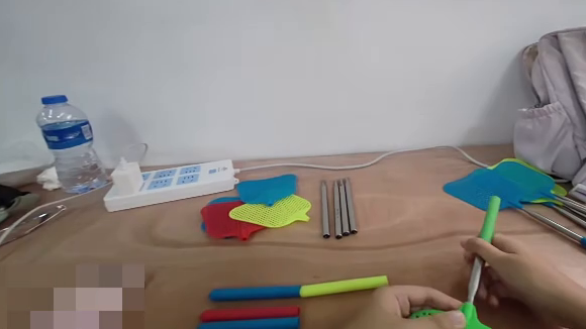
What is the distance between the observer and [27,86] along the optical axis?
72.2 centimetres

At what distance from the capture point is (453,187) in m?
0.543

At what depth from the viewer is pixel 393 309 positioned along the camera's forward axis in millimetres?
320

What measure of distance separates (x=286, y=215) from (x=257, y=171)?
180 mm

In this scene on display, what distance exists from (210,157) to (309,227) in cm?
32.7

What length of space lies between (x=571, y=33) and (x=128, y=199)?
0.879m

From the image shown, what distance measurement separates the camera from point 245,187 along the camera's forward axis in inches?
25.08

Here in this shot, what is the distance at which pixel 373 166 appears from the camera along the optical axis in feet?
2.109

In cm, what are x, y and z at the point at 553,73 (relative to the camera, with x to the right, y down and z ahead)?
(46.9, -20.3, 48.3)

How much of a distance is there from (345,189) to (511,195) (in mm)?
264

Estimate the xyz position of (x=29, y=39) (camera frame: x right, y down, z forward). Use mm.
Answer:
(-507, -323, 649)

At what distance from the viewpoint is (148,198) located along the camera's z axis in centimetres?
62.5

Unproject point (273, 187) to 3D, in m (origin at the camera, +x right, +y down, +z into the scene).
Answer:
(-0.030, 0.047, 0.623)

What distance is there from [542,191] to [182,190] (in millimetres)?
587

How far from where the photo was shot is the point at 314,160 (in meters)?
0.698

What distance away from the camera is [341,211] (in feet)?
1.742

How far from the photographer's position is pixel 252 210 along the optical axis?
55.7 cm
